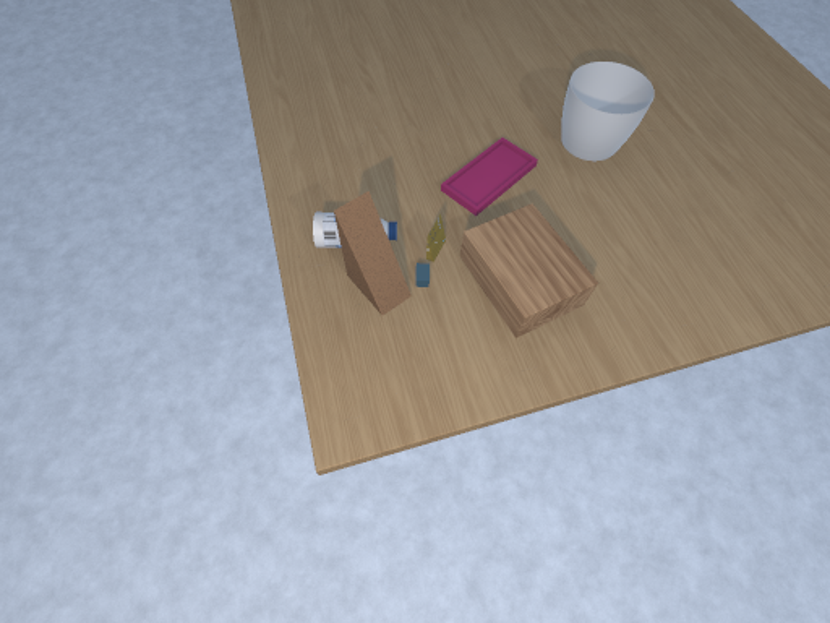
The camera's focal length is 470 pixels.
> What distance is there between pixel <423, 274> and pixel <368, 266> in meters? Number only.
0.098
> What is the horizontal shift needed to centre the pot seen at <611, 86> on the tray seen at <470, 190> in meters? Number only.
0.222
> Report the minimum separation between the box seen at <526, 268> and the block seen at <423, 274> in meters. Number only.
0.056
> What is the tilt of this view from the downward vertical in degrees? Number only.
29
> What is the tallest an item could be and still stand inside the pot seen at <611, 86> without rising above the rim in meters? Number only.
0.112
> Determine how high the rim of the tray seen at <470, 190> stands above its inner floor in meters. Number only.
0.009
